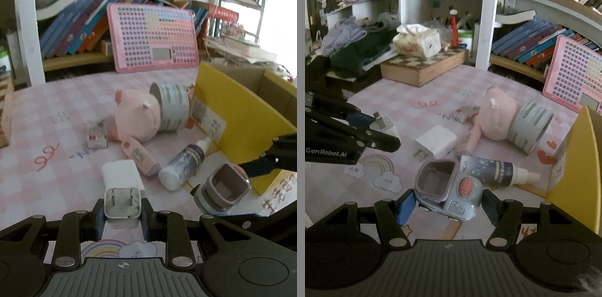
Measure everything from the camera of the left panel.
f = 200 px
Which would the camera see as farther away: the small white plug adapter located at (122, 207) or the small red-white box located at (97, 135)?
small red-white box
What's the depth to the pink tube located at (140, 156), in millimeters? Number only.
275
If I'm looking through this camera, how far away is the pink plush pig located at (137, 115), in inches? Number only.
11
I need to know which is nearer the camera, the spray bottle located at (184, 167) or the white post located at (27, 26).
spray bottle
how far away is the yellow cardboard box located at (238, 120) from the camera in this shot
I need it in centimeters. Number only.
27
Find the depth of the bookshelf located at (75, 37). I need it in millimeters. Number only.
514
